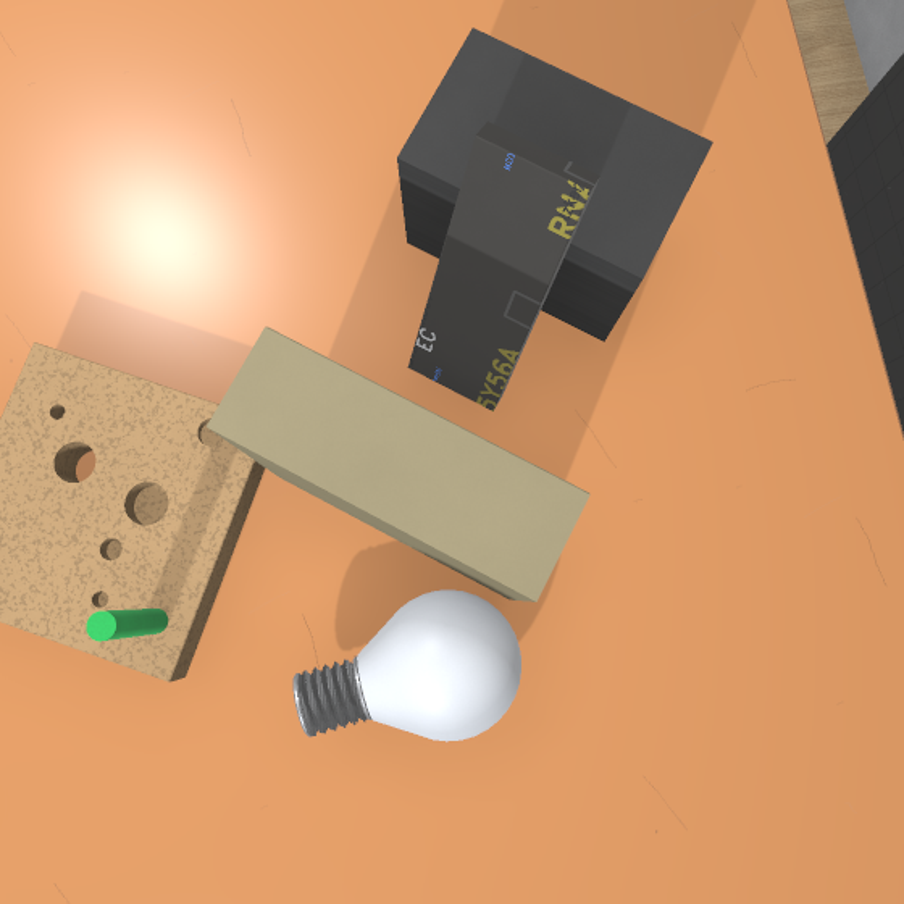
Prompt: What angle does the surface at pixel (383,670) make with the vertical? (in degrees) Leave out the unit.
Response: 54

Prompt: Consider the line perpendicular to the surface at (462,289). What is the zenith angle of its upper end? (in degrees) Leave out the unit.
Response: 60

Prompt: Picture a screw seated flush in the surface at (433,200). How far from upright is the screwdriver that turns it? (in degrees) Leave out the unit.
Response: 90

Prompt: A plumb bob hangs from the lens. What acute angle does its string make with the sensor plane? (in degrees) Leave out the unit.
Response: 80

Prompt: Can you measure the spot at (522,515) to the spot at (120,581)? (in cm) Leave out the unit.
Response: 18

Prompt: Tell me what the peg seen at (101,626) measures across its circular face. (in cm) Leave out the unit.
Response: 1

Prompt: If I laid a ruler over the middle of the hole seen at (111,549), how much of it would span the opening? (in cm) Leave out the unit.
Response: 1

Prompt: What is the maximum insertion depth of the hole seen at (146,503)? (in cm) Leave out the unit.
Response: 1

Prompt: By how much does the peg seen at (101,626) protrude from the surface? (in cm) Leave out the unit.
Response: 5

